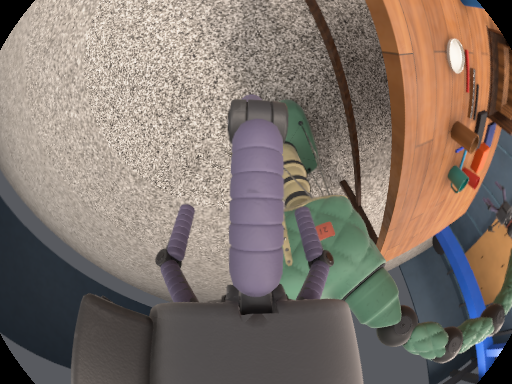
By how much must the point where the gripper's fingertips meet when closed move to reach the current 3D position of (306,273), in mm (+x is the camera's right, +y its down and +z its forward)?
(126, 198, 243)

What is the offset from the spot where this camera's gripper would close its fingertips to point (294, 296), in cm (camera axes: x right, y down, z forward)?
(10.3, 26.7, 24.9)

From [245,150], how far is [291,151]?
92.6 centimetres

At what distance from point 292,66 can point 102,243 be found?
3.610 m

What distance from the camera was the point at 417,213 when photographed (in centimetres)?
55.9

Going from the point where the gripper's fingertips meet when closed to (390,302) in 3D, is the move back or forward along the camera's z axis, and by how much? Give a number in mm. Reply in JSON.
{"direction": "forward", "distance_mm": 137}

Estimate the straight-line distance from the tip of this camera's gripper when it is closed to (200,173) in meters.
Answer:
1.321

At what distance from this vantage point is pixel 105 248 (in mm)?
2297

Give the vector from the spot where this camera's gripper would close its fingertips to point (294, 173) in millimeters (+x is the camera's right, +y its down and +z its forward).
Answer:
(181, -77, 652)

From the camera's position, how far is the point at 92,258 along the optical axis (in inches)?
107.58

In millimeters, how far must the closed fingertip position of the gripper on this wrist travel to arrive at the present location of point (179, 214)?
60

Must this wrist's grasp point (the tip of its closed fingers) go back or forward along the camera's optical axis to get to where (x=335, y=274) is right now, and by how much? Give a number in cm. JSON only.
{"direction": "forward", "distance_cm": 21.4}

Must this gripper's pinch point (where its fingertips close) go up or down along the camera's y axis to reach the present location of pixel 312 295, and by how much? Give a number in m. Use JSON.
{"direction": "down", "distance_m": 0.065}

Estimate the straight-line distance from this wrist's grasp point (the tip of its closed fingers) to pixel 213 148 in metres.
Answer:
1.178

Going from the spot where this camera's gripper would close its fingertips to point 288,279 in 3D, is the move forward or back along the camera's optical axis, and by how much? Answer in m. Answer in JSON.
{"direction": "forward", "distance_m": 0.248}

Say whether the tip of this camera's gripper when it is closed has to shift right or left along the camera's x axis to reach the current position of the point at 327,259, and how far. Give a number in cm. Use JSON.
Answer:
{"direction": "right", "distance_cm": 5.8}

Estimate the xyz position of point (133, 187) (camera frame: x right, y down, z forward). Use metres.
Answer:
(-1.180, -0.043, 1.417)

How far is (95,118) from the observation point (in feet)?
2.996

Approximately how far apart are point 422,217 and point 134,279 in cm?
521.0

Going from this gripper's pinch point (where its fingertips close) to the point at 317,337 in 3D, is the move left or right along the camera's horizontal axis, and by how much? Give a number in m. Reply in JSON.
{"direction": "right", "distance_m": 0.021}
